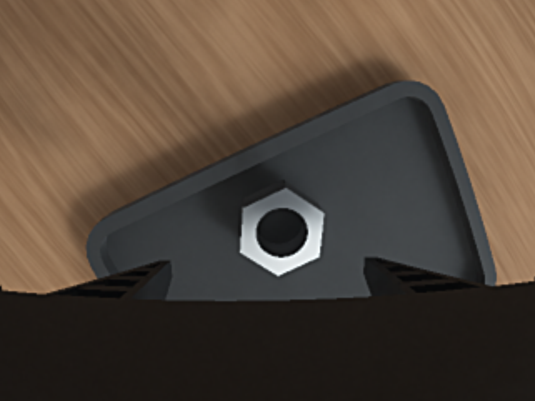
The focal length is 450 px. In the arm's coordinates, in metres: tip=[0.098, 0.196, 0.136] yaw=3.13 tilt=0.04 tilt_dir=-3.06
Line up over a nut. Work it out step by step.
Nut: pixel (287, 250)
Going straight down, the gripper lands at: (262, 226)
Offset right in the picture ≈ 0.010 m
Offset up in the picture ≈ -0.008 m
Picture right, in the arm's axes = (cos(yaw), sin(yaw)) = (cos(3.13), sin(3.13)) = (-1.000, 0.012)
Picture up, in the arm's axes = (-sin(yaw), cos(yaw)) = (-0.012, -1.000)
Move = offset right × picture right + offset up × picture up = 0.010 × (-1.000, 0.012) + (-0.008) × (-0.012, -1.000) = (-0.010, 0.008) m
Goal = tip + move = (0.098, 0.196) + (-0.010, 0.008) = (0.088, 0.204) m
Length of the move = √((-0.010)² + 0.008²) = 0.013 m
Lined up before moving (within 0.02 m)? 0.013 < 0.02, so yes
